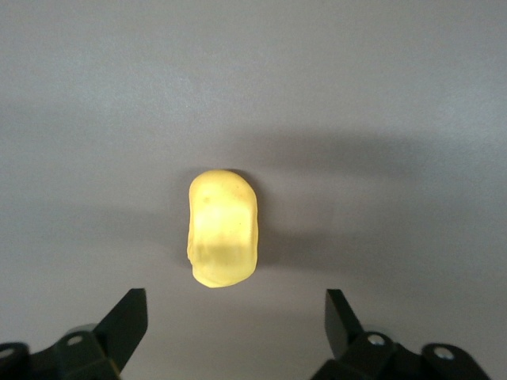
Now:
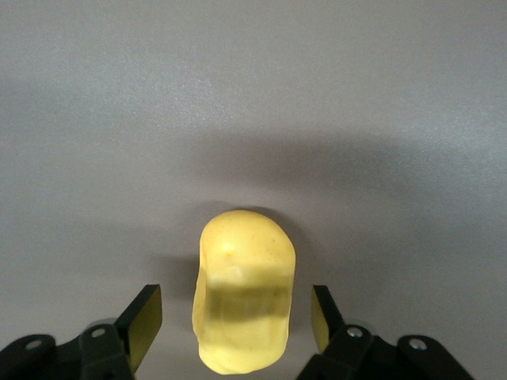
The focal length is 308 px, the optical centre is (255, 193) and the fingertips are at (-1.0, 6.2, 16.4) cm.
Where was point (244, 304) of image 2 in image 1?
[220, 233]
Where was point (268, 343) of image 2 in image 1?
[239, 259]
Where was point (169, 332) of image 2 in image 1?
[170, 268]
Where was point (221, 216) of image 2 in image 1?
[202, 174]
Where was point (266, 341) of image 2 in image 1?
[238, 258]
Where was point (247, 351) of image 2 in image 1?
[224, 265]
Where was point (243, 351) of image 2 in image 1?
[222, 265]
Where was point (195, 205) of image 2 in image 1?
[184, 171]
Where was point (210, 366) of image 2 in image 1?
[201, 280]
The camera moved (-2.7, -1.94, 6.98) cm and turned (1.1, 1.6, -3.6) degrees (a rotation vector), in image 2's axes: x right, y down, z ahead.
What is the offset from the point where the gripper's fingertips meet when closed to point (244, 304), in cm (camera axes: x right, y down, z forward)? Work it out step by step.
Same point in image 1: (220, 233)
Lens distortion: small
Without the rotation = (220, 233) rotated by (-1.1, -1.6, 3.6) degrees = (209, 237)
Disparity in y = 237 - 304 = -67 px
Pixels from centre = 237 - 193 = 44 px
Depth = (focal length · move down - pixels from centre · move ahead) / disparity = (308 · (-1.94) - 44 · 6.98) / (-67) = (-597.52 - 307.12) / (-67) = -904.64 / (-67) = 13.5 cm
Right of the camera = (x - centre x) · depth / focal length = (244 - 255) · 13.5 / 308 = -0.5 cm
Down from the camera = (y - centre y) · depth / focal length = (304 - 193) · 13.5 / 308 = 4.9 cm
Offset = (right, down, depth) - fingertips = (-0.5, 4.9, 13.5) - (-1.0, 6.2, 16.4) = (0.5, -1.3, -2.9) cm
Is that point where the fingertips would close? maybe
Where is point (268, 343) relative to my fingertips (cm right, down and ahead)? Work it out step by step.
Same point in image 1: (239, 259)
Lens distortion: small
Without the rotation = (239, 259) rotated by (-1.1, -1.6, 3.6) degrees = (226, 264)
Disparity in y = 264 - 343 = -79 px
Pixels from centre = 264 - 193 = 71 px
Depth = (focal length · move down - pixels from centre · move ahead) / disparity = (308 · (-1.94) - 71 · 6.98) / (-79) = (-597.52 - 495.58) / (-79) = -1093.1 / (-79) = 13.8 cm
Right of the camera = (x - centre x) · depth / focal length = (268 - 255) · 13.8 / 308 = 0.6 cm
Down from the camera = (y - centre y) · depth / focal length = (343 - 193) · 13.8 / 308 = 6.7 cm
Offset = (right, down, depth) - fingertips = (0.6, 6.7, 13.8) - (-1.0, 6.2, 16.4) = (1.6, 0.5, -2.6) cm
Is that point where the fingertips would close? maybe
